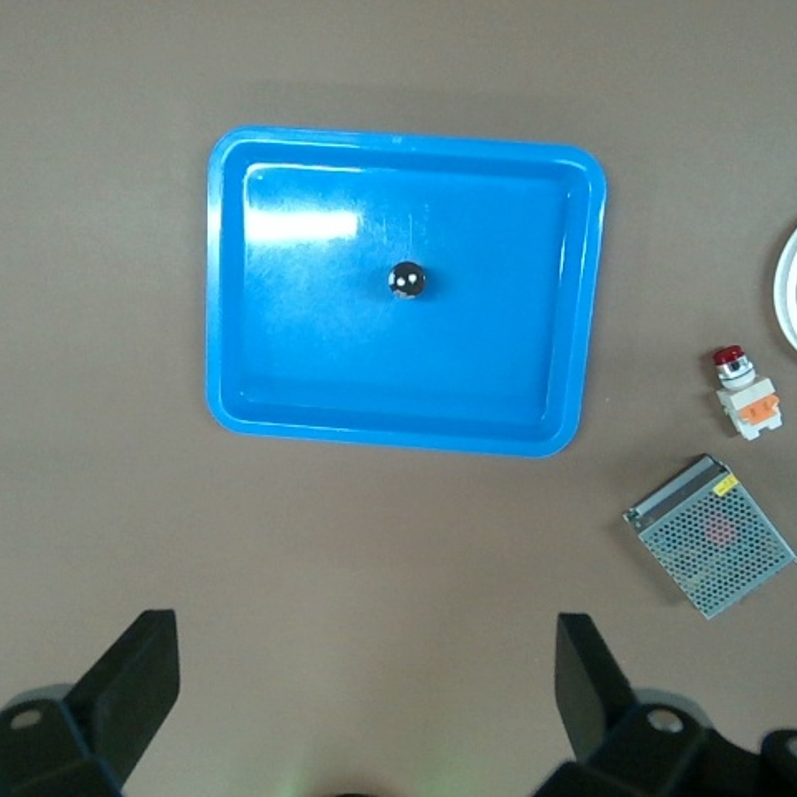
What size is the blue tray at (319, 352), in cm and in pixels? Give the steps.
Physical span ≈ 33.0 cm
Opposite edges: (208, 278), (591, 303)
Apparent span = √((591 − 208)² + (303 − 278)²) = 384 px
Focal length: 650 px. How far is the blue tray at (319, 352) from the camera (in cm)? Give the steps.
Depth = focal length × physical span ÷ apparent span = 650 × 33.0 ÷ 384 = 55.9 cm
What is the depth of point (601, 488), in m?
0.61
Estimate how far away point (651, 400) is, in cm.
59.0
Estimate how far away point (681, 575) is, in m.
0.59
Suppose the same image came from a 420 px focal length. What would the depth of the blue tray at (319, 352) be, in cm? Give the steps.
Depth = focal length × physical span ÷ apparent span = 420 × 33.0 ÷ 384 = 36.1 cm
